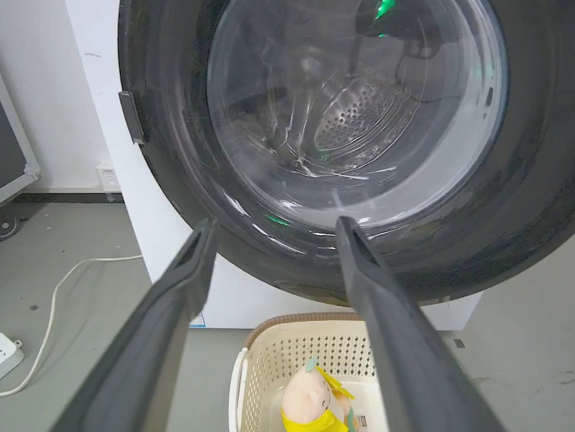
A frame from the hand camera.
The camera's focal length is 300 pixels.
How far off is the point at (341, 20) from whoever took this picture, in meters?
Roughly 0.341 meters
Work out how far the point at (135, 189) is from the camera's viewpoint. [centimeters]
Roughly 42.8 centimeters
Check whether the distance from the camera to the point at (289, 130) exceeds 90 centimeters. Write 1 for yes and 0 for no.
0
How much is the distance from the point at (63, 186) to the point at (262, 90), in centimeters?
Roughly 105.9 centimeters
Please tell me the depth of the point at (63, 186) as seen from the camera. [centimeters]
Roughly 106.9 centimeters
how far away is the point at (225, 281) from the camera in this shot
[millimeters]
Roughly 527 millimeters
